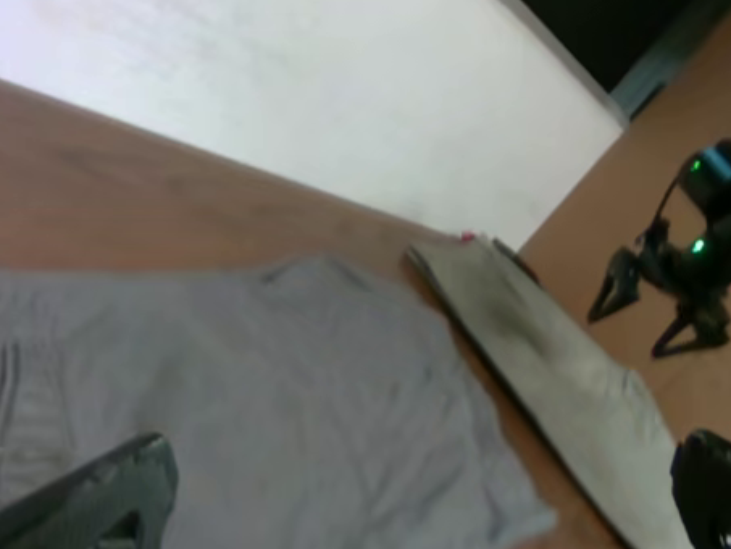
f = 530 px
Q: What depth does the camera see the surface at (389, 302) at (m)? Roughly is fine.
A: 0.63 meters.
Q: Camera distance of the surface at (105, 310) (m)? Roughly is fine.
A: 0.38 meters.
Q: Please tell me the depth of the surface at (162, 372) as seen from the camera. Use m. Roughly is fine.
A: 0.37 meters.
Q: Camera distance of the surface at (544, 192) (m)? Roughly is fine.
A: 1.02 meters.
Q: distance camera the surface at (162, 125)
Use m. Roughly is fine.
A: 0.60 meters.
Q: Could you check if the surface at (333, 54) is closer to the camera than 1 meter?
A: Yes.
